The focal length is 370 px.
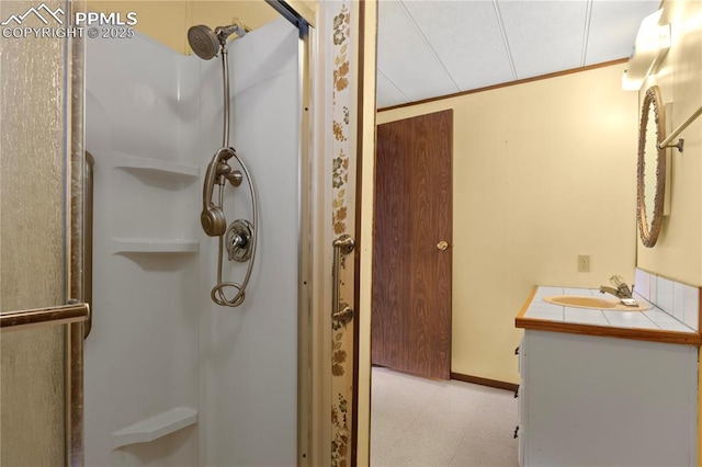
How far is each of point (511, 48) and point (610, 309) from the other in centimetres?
160

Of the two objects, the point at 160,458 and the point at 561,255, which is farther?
the point at 561,255

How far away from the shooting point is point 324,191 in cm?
116

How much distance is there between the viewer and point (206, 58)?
4.34 ft

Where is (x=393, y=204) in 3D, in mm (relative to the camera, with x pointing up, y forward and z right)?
(242, 3090, 351)

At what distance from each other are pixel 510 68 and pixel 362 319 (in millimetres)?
2199

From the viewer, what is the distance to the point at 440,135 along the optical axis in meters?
2.91

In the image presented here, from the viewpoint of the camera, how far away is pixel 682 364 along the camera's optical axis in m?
1.23

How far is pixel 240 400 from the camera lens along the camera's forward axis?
1378 mm

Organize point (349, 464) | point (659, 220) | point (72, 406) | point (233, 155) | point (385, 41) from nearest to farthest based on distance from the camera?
1. point (72, 406)
2. point (349, 464)
3. point (233, 155)
4. point (659, 220)
5. point (385, 41)

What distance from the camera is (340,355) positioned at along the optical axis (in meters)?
1.13

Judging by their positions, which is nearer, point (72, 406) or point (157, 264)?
point (72, 406)

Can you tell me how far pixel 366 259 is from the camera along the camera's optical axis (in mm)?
1154

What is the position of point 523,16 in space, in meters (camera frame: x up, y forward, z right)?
(1.12, 1.93, 0.90)

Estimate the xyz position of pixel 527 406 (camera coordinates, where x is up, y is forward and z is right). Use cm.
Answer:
(-67, 145, 69)

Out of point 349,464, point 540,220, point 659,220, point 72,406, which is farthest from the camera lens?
point 540,220

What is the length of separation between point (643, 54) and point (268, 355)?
2.21 metres

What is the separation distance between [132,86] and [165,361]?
42.4 inches

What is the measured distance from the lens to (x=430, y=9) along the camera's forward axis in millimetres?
1869

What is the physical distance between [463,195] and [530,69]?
3.15 feet

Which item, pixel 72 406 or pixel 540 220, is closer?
pixel 72 406

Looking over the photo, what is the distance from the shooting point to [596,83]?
2443 millimetres

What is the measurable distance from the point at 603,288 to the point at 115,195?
88.6 inches
